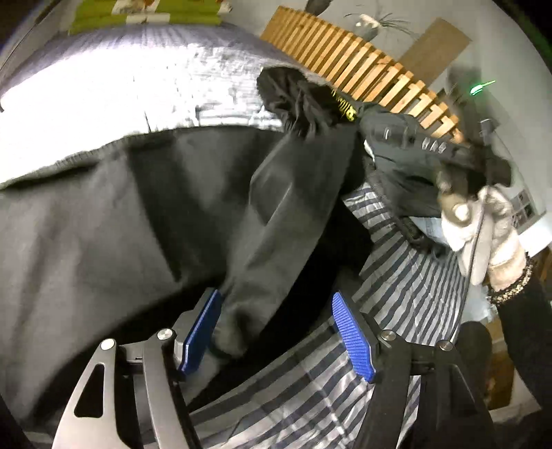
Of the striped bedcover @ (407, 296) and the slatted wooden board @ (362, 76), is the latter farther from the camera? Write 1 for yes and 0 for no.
1

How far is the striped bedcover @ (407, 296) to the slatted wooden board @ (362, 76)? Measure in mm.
Around 761 millimetres.

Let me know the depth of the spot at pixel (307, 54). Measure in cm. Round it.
Around 68 centimetres.

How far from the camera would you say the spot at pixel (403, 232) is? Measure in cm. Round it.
Around 32 centimetres.

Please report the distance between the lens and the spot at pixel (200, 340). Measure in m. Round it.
Around 0.08 metres.

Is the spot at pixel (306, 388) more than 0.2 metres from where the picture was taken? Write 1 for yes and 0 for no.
0

